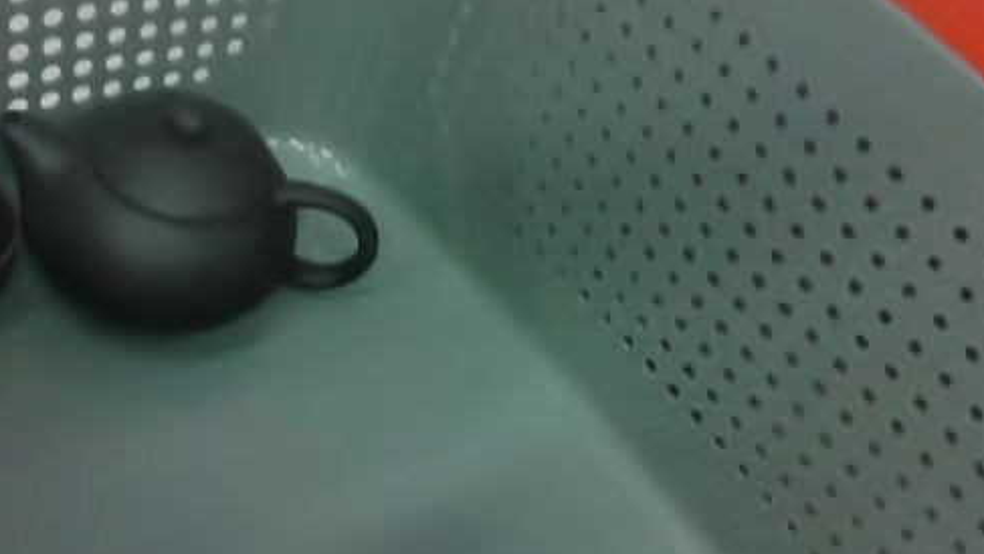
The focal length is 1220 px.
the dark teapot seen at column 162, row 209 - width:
8.8 cm
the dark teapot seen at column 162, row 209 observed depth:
34.6 cm
